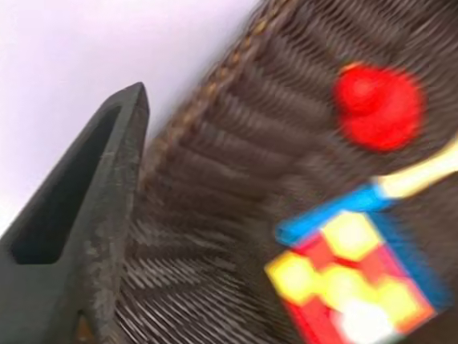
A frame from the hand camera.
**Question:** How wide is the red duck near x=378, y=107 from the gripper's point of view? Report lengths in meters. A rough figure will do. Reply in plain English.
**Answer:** To grasp the red duck near x=378, y=107, the gripper must open about 0.05 m.

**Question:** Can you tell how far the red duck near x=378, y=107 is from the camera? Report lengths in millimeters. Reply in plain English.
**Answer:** Relative to the camera, the red duck near x=378, y=107 sits at a depth of 297 mm.

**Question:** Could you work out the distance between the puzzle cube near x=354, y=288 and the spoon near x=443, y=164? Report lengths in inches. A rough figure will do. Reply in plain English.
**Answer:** The estimated distance from the spoon near x=443, y=164 to the puzzle cube near x=354, y=288 is 4 in.

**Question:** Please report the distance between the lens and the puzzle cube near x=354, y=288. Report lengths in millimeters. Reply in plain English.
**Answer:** From the lens, the puzzle cube near x=354, y=288 is about 248 mm away.

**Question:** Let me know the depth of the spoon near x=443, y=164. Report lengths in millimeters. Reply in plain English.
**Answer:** The estimated depth of the spoon near x=443, y=164 from the camera is 301 mm.

